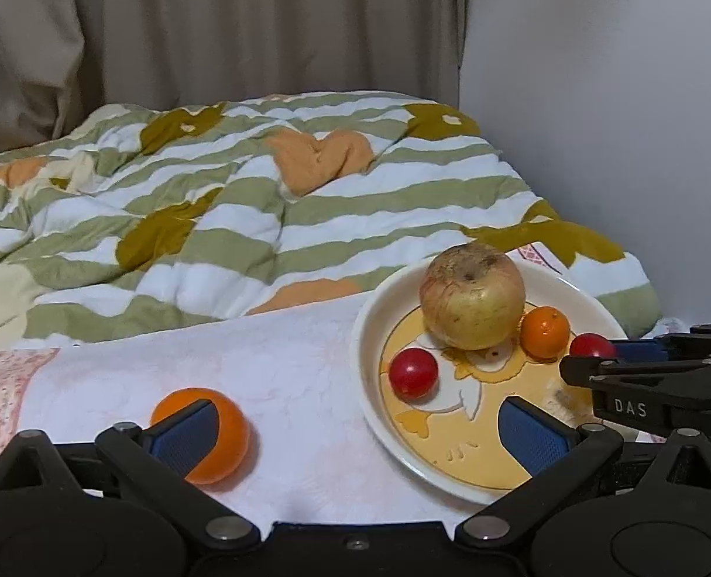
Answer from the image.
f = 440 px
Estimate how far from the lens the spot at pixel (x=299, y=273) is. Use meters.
0.629
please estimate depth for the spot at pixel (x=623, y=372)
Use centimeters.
17.8
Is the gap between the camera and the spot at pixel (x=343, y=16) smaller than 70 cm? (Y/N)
N
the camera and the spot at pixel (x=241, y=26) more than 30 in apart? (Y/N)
Y
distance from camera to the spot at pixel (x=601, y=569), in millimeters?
45
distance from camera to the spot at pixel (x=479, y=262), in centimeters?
27.5
